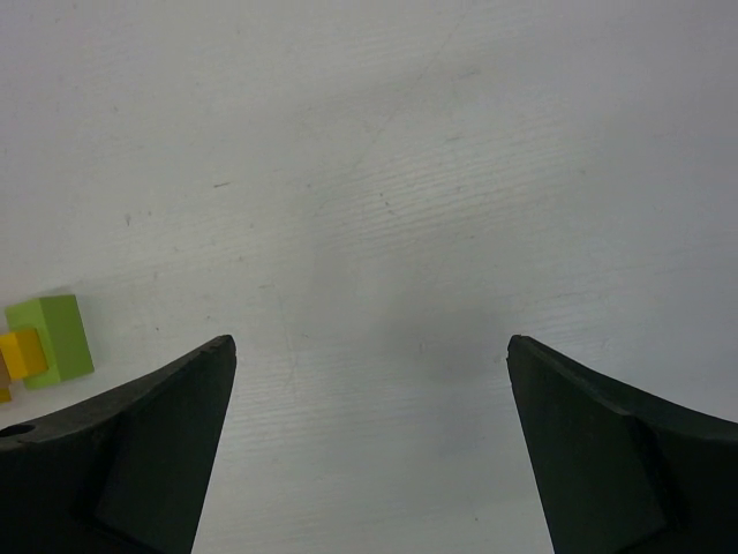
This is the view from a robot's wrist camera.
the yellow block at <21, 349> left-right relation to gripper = left
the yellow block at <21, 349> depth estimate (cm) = 23.8
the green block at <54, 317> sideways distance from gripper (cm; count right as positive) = -18.3
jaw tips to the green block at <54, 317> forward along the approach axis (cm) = 6.6
